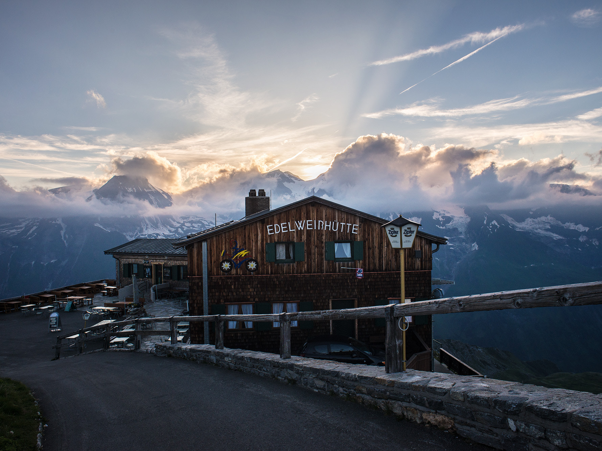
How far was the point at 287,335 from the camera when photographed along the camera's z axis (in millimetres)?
7263

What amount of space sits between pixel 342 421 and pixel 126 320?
40.7ft

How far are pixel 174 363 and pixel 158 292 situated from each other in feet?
63.4

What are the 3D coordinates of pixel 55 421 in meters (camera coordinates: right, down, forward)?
(-4.11, 3.30, 5.64)

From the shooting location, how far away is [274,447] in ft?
13.7

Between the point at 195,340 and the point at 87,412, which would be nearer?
the point at 87,412

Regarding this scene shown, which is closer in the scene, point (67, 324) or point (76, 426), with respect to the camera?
point (76, 426)

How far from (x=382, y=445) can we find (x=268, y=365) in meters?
3.76

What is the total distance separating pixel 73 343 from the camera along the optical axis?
14.3 m

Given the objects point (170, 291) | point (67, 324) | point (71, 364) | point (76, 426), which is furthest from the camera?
point (170, 291)

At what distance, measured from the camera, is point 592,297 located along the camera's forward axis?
128 inches

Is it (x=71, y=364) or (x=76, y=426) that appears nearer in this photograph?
(x=76, y=426)

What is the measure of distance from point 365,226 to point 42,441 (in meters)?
14.3

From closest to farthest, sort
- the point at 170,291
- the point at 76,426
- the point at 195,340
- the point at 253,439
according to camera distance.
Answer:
1. the point at 253,439
2. the point at 76,426
3. the point at 195,340
4. the point at 170,291

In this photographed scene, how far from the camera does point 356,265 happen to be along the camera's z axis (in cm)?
1670

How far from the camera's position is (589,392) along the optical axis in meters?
3.59

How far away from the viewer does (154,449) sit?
439 centimetres

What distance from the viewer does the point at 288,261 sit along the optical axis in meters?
16.4

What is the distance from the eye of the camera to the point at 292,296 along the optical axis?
16335 mm

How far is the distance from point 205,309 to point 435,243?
468 inches

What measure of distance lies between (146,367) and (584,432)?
9.62 m

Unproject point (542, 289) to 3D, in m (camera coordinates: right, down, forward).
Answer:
(2.59, 0.70, 3.67)

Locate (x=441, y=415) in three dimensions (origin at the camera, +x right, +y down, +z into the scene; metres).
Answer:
(1.68, 2.28, 4.08)
